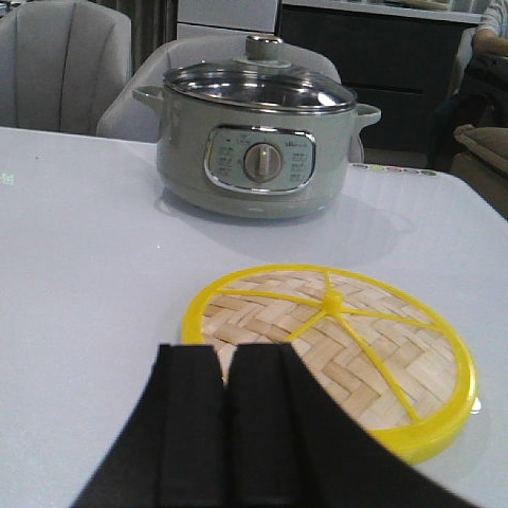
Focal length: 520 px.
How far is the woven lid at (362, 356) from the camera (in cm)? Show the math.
True size ≈ 21.3 cm
Edge pixels: (212, 284), (470, 408)
Apparent size = √((470 - 212)² + (408 - 284)²) = 286 px
Distance = focal length · true size / apparent size = 520 · 21.3 / 286 = 38.7 cm
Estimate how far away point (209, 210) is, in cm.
60.9
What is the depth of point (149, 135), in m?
0.967
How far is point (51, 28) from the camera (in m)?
1.487
